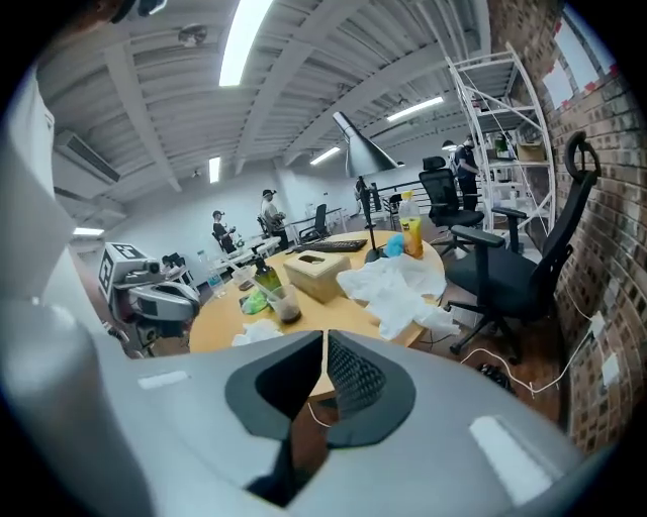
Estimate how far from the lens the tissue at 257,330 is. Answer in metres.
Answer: 0.30
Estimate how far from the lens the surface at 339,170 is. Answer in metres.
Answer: 5.33
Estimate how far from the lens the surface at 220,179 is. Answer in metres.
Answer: 3.57
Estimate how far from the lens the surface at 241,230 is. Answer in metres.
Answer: 3.92
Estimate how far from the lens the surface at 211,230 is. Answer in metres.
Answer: 3.53
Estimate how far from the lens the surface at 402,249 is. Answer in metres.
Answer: 0.46
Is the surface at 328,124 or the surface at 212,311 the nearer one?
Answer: surface at 212,311
